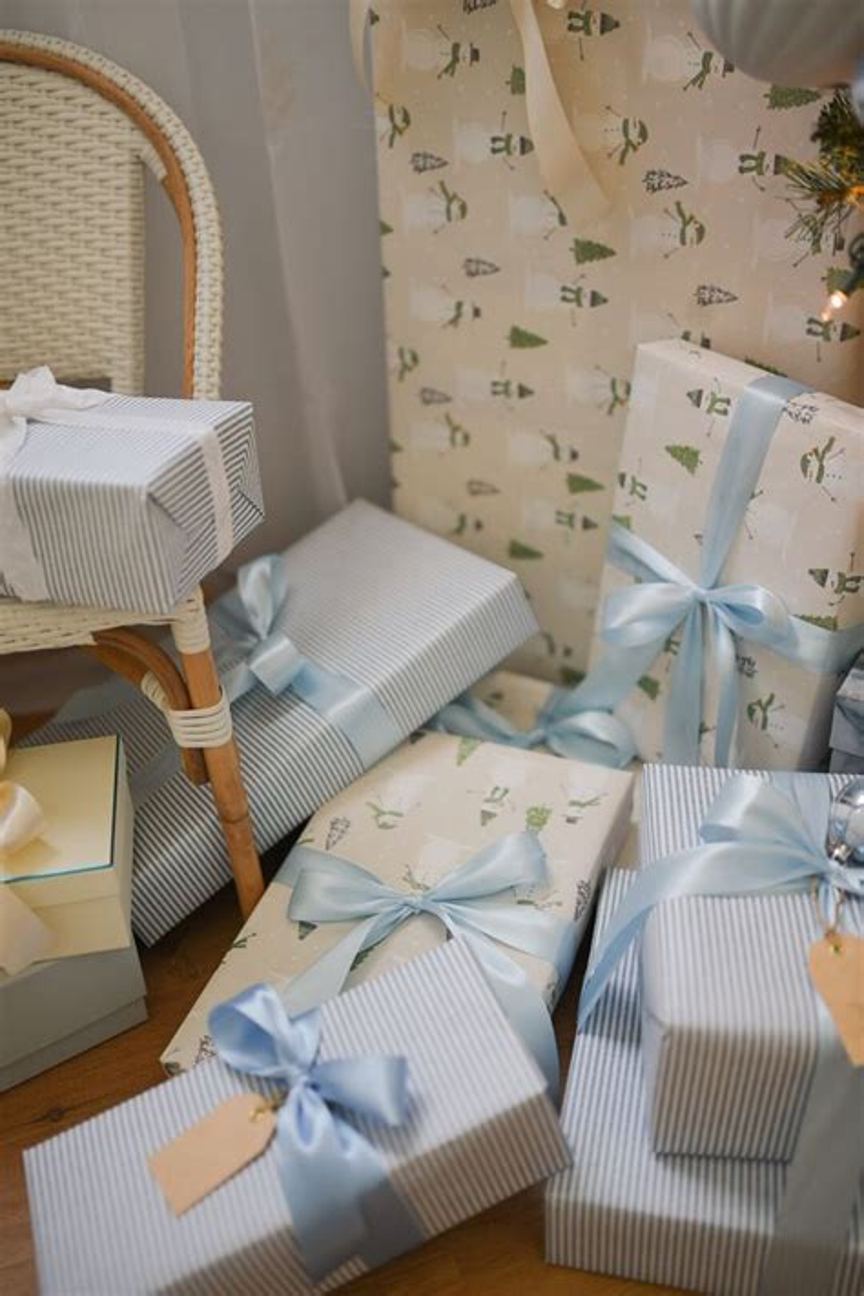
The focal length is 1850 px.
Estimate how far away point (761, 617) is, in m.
1.27
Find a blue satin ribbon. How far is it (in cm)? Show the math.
Location: (458, 914)
Endpoints: (290, 899), (575, 954)
Apparent span = sqrt((575 - 290)**2 + (954 - 899)**2) = 290 px
True span ~ 19.1 cm
Distance from the camera = focal length * true span / apparent span = 1850 * 19.1 / 290 = 121.8 cm
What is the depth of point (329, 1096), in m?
1.07
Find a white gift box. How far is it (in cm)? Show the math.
Location: (429, 846)
Endpoints: (163, 1054), (622, 773)
Apparent span = sqrt((622 - 163)**2 + (1054 - 773)**2) = 538 px
True span ~ 37.6 cm
Distance from the camera = focal length * true span / apparent span = 1850 * 37.6 / 538 = 129.3 cm
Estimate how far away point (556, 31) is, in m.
1.26
